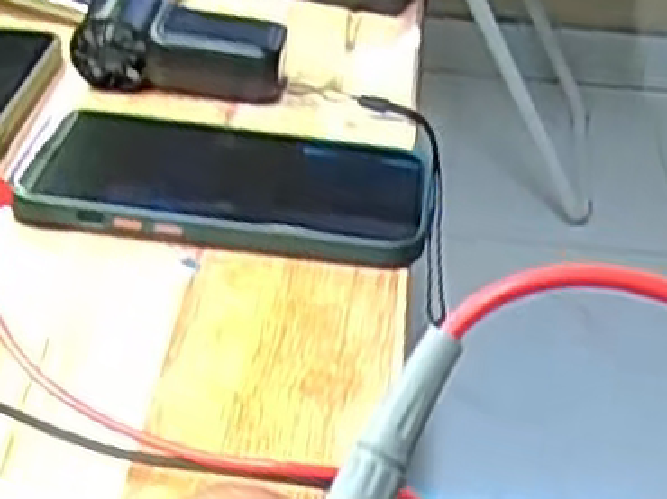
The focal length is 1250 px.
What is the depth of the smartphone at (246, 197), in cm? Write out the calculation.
Edges: (26, 165), (429, 216)
Real size across the line of sight ≈ 15.1 cm
Apparent size = √((429 - 26)² + (216 - 165)²) = 406 px
Depth = focal length · real size / apparent size = 1250 · 15.1 / 406 = 46.5 cm
